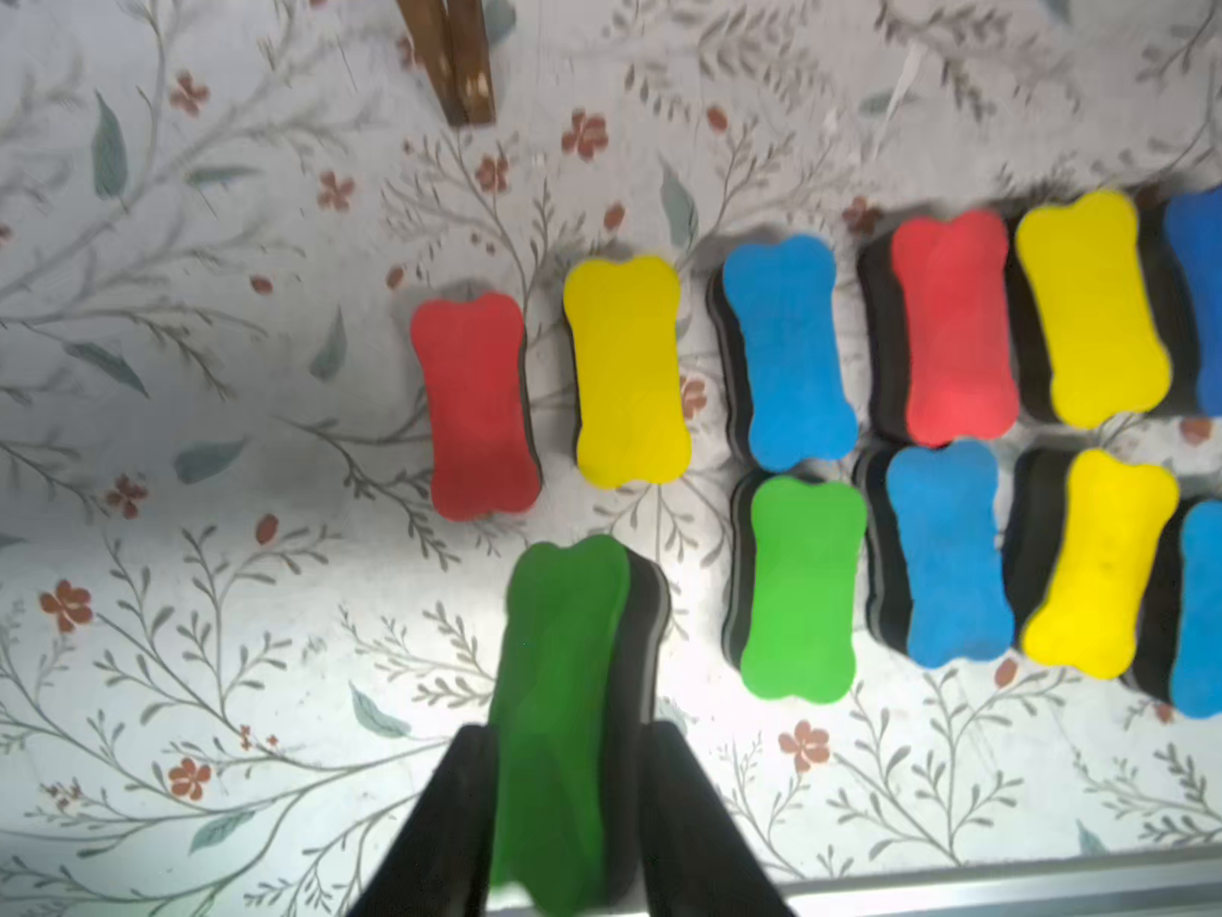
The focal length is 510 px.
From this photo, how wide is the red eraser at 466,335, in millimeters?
31

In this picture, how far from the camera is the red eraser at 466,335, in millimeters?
167

